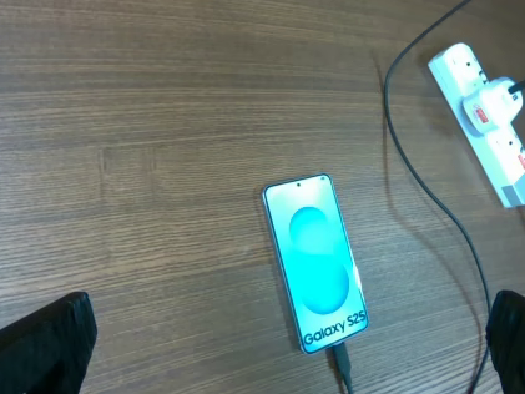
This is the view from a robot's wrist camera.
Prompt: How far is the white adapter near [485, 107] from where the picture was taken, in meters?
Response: 0.439 meters.

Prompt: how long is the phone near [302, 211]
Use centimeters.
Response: 14.6 centimeters.

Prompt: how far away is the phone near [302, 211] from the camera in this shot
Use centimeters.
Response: 35.9 centimeters.

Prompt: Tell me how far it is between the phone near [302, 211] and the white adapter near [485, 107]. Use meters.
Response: 0.241 meters.

